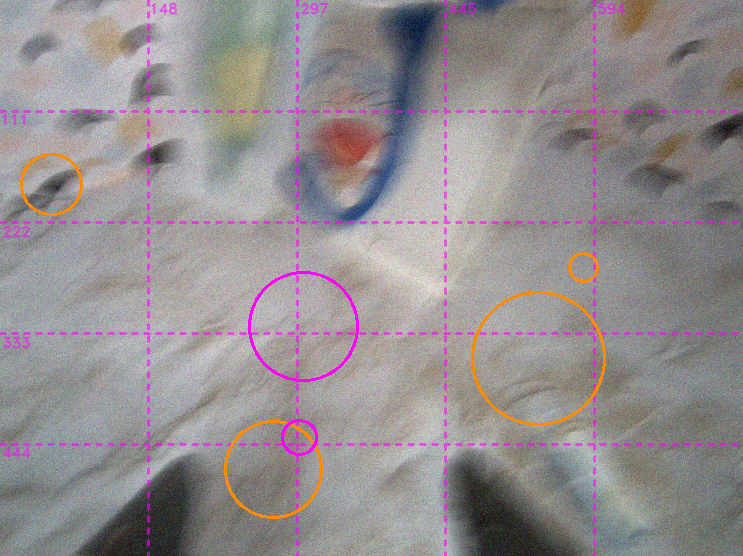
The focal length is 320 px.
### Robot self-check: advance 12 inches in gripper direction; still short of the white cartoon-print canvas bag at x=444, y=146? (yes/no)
no

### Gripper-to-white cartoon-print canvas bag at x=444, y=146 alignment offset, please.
3.6 inches to the right / 2.8 inches up

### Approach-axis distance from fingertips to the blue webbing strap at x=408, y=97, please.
7.7 inches

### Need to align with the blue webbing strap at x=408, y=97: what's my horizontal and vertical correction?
2.3 inches to the right / 4.0 inches up

